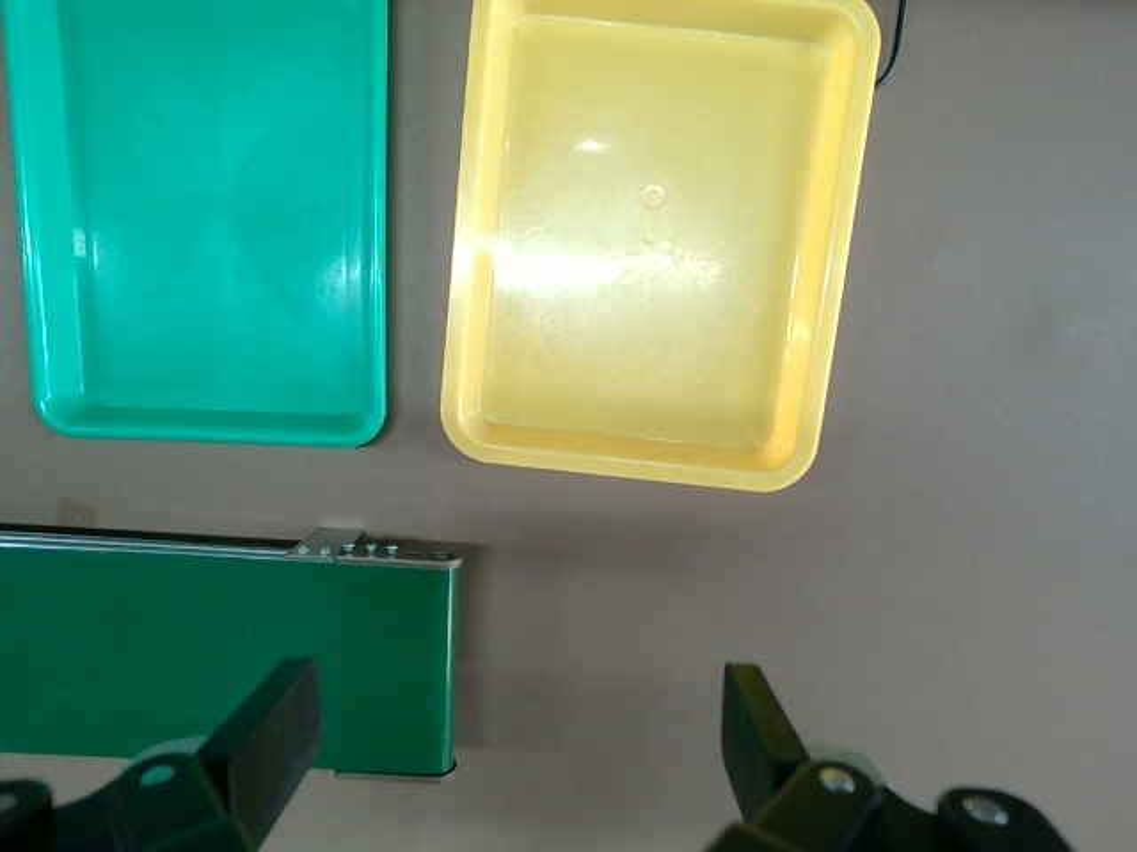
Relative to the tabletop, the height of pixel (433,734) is 7 centimetres.
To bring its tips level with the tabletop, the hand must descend 35 centimetres.
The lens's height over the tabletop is 50 centimetres.
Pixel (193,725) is 7 centimetres above the tabletop.
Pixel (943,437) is 0 centimetres above the tabletop.
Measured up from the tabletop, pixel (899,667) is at 0 centimetres.
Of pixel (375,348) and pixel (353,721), pixel (375,348) is lower.
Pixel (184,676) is 7 centimetres above the tabletop.
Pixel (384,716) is 7 centimetres above the tabletop.
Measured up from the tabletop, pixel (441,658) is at 7 centimetres.
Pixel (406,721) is 7 centimetres above the tabletop.
